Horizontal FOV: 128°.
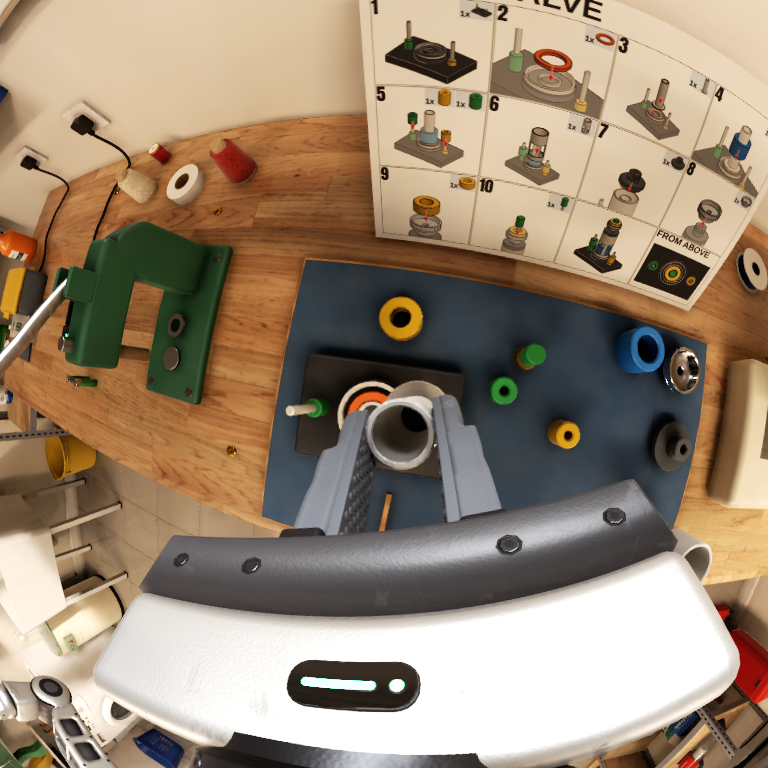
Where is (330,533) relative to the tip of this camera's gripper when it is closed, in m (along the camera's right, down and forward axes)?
(-0.023, 0.022, -0.068)

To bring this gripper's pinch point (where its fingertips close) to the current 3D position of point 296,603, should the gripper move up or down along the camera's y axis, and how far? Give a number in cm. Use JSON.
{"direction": "down", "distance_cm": 2.1}

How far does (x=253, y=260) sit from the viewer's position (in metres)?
0.413

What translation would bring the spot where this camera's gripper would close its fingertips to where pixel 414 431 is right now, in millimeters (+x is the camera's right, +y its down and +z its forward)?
(12, 16, 83)

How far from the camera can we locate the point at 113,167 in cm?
48.9

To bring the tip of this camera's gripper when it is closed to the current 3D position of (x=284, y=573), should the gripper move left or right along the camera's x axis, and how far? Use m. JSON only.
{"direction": "left", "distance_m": 0.028}

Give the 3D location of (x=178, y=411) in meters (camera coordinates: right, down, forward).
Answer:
(-0.292, 0.039, 0.426)

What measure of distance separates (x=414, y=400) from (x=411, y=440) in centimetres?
5.9

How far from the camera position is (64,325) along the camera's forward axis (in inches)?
17.90

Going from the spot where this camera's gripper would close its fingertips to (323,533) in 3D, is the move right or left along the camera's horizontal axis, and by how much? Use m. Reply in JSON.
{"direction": "left", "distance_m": 0.024}

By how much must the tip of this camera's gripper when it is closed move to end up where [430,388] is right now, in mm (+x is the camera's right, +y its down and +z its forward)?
(23, -14, 82)

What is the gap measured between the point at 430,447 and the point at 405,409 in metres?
0.107

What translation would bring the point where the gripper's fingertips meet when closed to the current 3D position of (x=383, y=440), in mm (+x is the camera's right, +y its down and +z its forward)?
(-9, 8, 1)

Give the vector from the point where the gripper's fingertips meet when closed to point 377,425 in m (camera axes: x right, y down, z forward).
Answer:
(-0.012, 0.000, -0.009)

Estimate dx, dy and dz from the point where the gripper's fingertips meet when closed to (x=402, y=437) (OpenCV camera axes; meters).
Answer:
(0.002, 0.013, 0.043)

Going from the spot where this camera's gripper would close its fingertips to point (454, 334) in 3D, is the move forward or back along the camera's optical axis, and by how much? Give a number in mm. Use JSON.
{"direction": "forward", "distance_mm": 207}

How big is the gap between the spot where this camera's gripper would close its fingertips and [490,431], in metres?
0.227

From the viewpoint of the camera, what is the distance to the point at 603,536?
47 millimetres

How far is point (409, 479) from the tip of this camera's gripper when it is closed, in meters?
0.229

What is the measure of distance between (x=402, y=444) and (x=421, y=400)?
1.00 inches
